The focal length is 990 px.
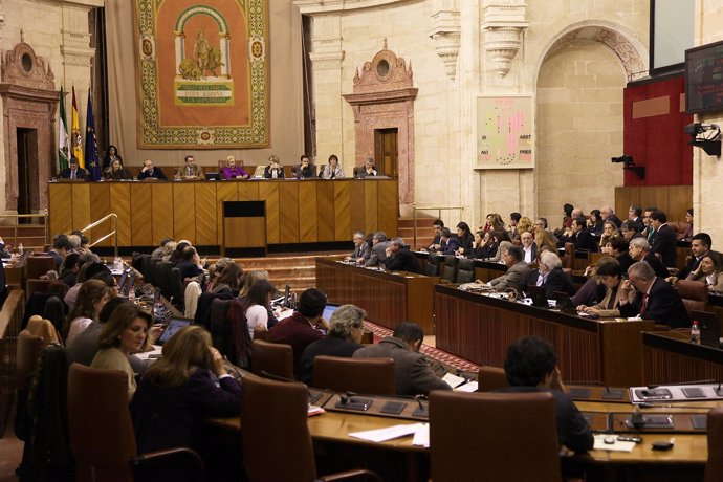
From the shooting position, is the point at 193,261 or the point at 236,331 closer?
the point at 236,331

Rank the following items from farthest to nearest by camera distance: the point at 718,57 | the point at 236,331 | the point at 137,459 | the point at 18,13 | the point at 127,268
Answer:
the point at 18,13 → the point at 127,268 → the point at 718,57 → the point at 236,331 → the point at 137,459

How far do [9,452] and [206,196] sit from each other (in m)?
10.1

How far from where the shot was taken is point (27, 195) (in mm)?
18219

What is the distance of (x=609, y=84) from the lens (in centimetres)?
1705

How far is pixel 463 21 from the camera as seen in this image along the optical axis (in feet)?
55.1

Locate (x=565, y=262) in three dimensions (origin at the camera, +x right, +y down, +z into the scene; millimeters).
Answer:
(2548, 269, 12414)

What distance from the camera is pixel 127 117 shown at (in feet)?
64.8

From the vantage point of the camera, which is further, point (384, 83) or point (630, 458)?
point (384, 83)

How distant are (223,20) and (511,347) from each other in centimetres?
1756

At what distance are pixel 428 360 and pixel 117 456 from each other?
1638 millimetres

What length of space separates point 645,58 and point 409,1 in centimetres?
473

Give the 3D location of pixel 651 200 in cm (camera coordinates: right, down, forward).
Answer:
(449, -63, 1539)

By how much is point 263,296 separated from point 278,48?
1386 cm

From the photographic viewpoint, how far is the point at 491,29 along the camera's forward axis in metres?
16.2

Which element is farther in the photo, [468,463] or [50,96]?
[50,96]

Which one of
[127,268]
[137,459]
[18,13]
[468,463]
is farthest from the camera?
[18,13]

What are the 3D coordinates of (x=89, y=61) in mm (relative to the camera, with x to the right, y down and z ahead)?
(-5242, -3464, 19141)

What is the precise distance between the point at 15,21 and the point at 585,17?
9957 mm

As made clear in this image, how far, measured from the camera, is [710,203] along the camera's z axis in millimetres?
10594

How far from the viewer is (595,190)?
17.3 m

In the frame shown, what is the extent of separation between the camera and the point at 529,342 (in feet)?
12.1

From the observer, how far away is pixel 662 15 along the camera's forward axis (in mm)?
15273
